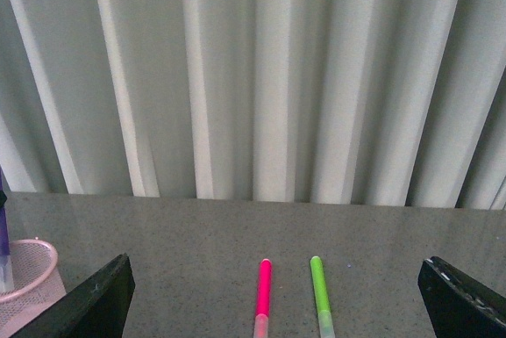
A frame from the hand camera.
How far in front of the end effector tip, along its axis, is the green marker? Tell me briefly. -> The green marker: 22.5 cm.
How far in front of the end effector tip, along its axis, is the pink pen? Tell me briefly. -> The pink pen: 22.1 cm.
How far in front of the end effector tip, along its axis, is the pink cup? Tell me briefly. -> The pink cup: 14.4 cm.
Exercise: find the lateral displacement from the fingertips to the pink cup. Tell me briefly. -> Just about 20.7 cm to the left.
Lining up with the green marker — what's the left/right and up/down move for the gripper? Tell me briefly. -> Correction is 8.7 cm to the right and 26.2 cm down.
